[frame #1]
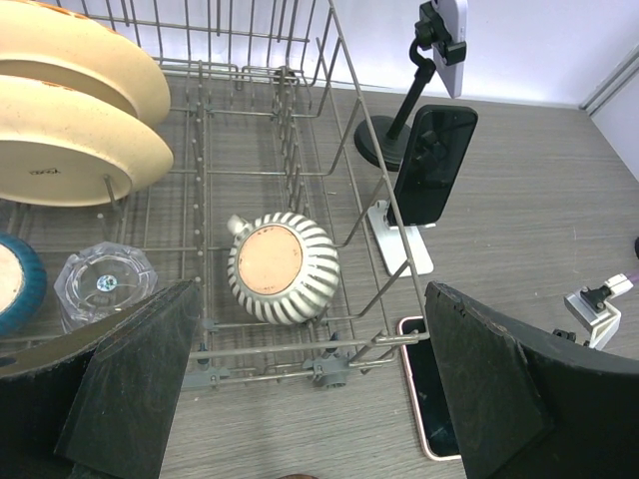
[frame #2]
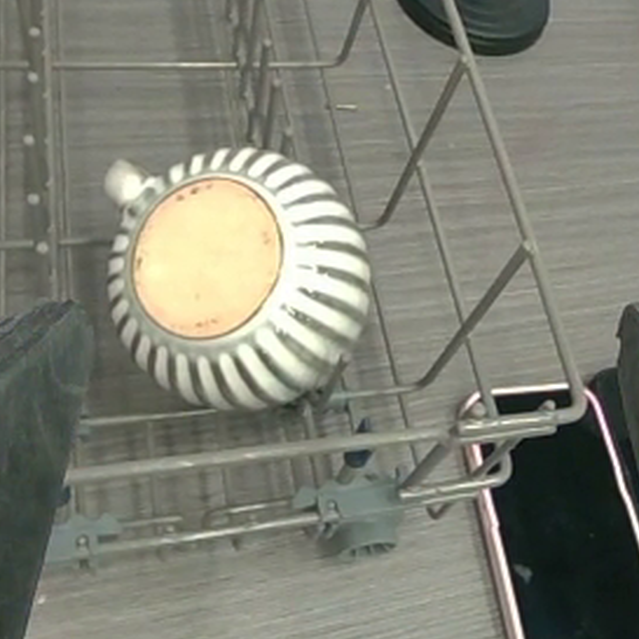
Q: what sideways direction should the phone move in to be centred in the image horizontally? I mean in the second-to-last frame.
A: left
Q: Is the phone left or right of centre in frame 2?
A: right
